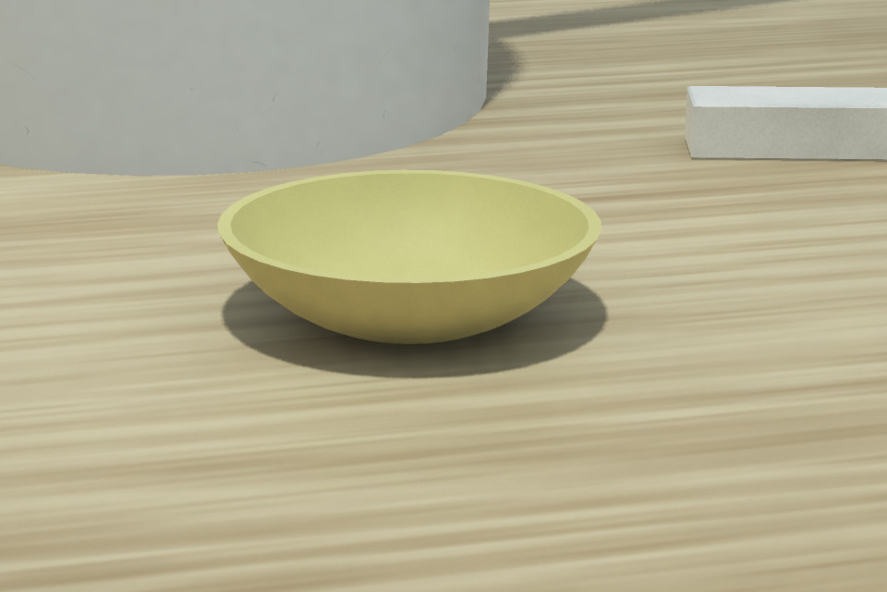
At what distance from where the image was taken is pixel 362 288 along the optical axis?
0.49 m

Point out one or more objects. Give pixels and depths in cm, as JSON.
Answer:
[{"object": "bowl", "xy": [409, 245], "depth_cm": 56.3}]

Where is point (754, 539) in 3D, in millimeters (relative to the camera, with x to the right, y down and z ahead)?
(57, 45, 421)

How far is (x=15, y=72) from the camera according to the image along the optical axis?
0.65 meters

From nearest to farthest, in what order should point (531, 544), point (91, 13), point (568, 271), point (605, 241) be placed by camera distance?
point (531, 544) < point (568, 271) < point (605, 241) < point (91, 13)

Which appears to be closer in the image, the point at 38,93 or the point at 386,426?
the point at 386,426

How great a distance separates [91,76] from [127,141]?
2.1 cm

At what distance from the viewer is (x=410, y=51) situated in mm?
670

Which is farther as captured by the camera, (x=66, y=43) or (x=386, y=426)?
(x=66, y=43)

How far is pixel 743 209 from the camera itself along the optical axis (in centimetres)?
62.0

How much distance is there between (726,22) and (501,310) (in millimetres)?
369

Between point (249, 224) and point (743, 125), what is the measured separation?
18.3 centimetres

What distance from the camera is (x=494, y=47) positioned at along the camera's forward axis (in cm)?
80.5

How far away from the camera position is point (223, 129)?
0.65m

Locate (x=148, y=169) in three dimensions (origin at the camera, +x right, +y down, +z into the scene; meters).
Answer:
(-0.083, -0.035, 0.647)

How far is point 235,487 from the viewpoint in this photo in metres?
0.44

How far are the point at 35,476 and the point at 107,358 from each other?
2.60 inches

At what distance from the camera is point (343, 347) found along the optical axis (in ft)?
1.69
